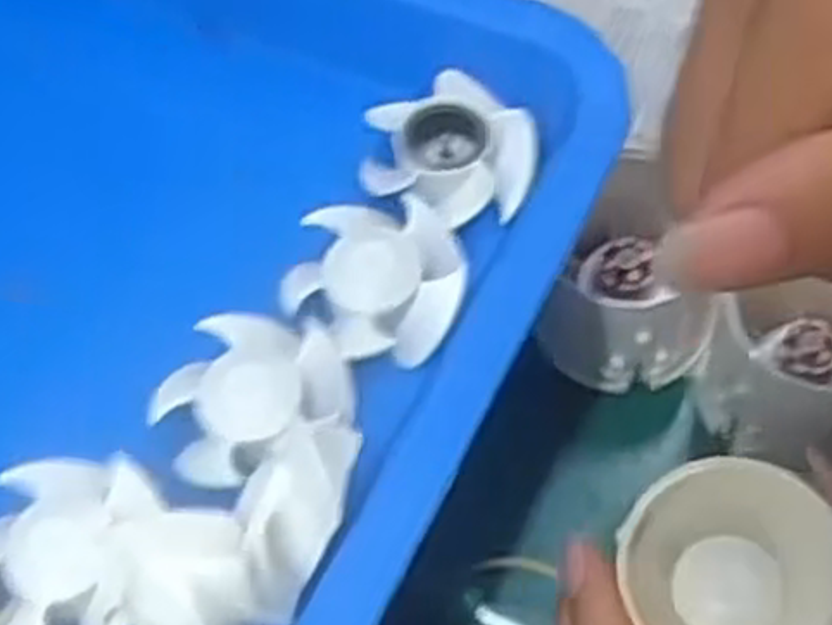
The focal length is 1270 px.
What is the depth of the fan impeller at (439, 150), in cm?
33.2
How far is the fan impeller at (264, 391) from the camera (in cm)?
29.7
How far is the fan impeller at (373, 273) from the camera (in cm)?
31.2
